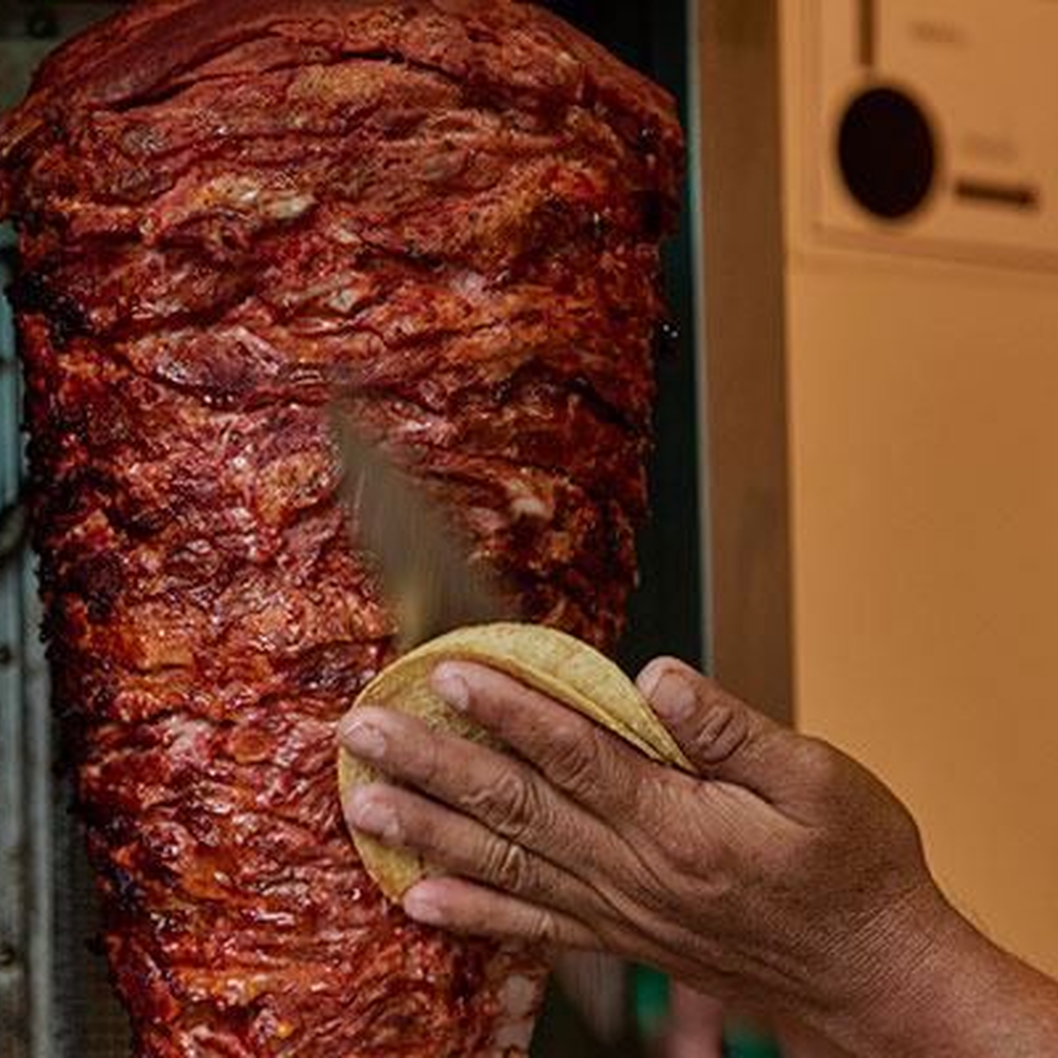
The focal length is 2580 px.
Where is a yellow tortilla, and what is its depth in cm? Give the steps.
Location: (522, 665)
Edges: (337, 781), (614, 665)
Apparent size = sqrt((614 - 337)^2 + (781 - 665)^2) = 300 px
True size: about 9.3 cm
Distance = focal length * true size / apparent size = 2580 * 9.3 / 300 = 80.0 cm
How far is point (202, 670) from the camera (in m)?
0.81
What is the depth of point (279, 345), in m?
0.81
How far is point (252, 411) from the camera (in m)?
0.81
